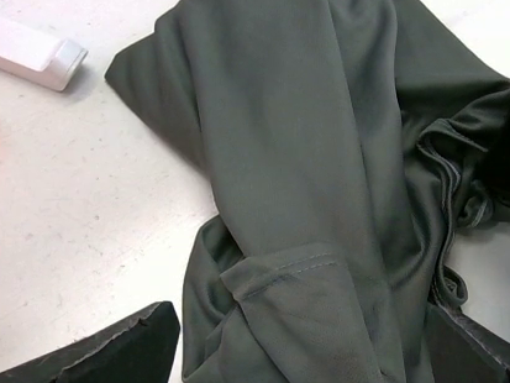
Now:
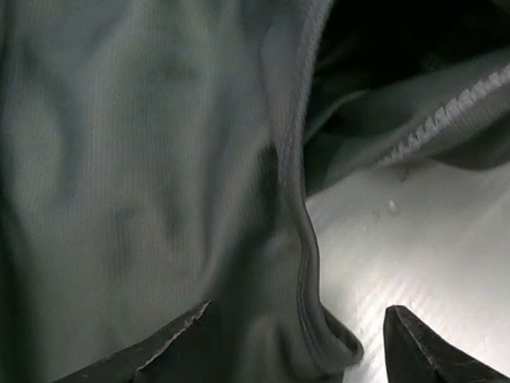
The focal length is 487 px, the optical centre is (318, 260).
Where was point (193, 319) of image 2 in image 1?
on the gripper
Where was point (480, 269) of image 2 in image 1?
out of view
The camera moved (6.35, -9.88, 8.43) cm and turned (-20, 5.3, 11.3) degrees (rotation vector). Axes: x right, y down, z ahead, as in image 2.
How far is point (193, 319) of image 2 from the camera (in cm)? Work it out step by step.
In image 1: it moves with the camera, so can't triangulate
Estimated depth: about 12.8 cm
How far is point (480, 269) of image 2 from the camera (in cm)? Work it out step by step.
In image 1: out of view, so can't triangulate
Estimated depth: about 20.5 cm
